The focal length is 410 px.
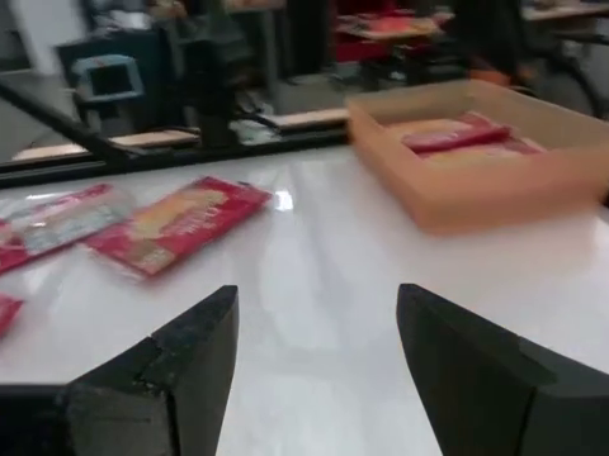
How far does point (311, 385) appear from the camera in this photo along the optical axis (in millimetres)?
241

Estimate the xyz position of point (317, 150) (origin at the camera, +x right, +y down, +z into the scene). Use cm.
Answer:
(1.7, -10.6, 56.2)

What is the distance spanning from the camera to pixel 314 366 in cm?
25.3

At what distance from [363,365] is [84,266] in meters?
0.26

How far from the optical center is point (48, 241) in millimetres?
380

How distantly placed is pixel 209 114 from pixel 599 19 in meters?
3.78

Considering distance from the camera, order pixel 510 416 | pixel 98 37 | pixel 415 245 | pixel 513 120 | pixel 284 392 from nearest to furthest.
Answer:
pixel 510 416, pixel 284 392, pixel 415 245, pixel 513 120, pixel 98 37

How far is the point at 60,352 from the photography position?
27.0 cm

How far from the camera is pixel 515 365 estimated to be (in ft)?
0.21

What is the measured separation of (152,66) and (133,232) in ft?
7.38

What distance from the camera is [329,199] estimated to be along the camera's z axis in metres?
0.44

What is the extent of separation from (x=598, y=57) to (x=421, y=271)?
379.4 centimetres

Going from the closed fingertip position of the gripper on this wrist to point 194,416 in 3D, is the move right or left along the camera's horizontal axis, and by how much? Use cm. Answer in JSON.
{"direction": "left", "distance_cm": 2.2}

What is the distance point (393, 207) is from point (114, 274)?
0.27 m

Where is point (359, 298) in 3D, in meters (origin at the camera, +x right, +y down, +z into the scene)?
(0.040, 0.052, 0.304)

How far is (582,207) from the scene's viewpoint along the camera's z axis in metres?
0.39

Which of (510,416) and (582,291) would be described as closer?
(510,416)

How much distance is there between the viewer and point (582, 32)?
324.6 cm

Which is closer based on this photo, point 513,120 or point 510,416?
point 510,416

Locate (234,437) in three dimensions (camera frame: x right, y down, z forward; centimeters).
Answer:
(-3.8, 11.2, 21.5)

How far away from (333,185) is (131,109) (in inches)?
92.75

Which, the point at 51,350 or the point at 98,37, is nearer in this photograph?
the point at 51,350

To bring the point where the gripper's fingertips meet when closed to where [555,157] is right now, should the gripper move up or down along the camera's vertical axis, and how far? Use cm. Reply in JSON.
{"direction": "up", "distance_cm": 7.7}

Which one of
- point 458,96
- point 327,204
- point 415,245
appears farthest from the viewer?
point 458,96

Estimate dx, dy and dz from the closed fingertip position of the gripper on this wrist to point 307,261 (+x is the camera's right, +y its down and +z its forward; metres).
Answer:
(-0.001, 0.009, 0.238)

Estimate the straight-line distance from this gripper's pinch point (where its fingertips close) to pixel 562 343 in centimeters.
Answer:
22.1

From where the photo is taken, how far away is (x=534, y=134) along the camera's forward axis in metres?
0.46
